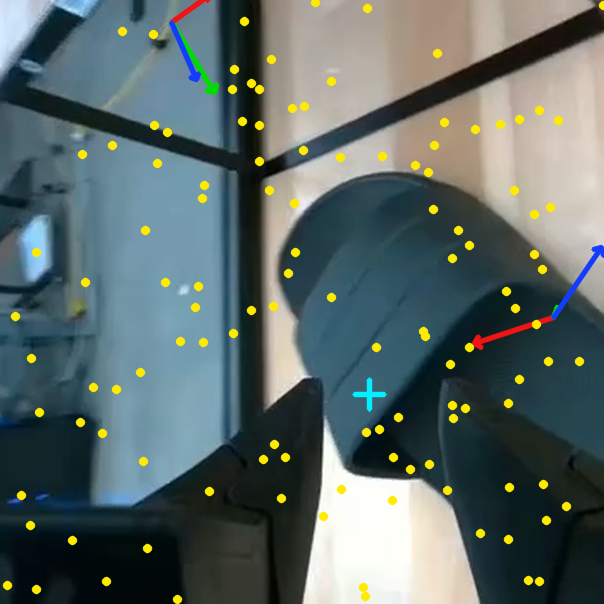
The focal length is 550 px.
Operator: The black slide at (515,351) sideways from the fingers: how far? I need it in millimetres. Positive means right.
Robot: 53
